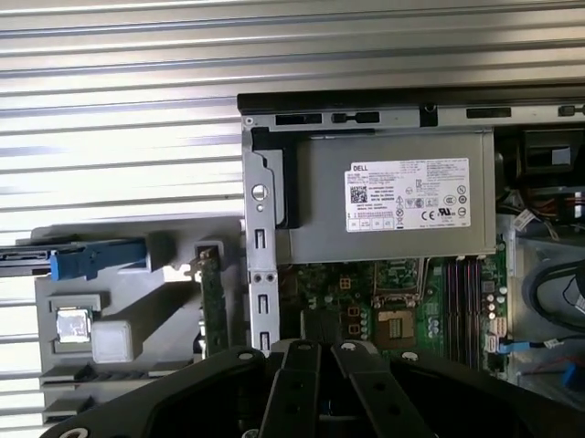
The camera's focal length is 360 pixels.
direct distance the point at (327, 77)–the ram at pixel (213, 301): 25.0 cm
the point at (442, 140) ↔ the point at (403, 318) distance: 21.0 cm
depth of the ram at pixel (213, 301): 32.0 cm
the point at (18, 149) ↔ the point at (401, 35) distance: 41.7 cm
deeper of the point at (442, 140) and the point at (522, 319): the point at (522, 319)
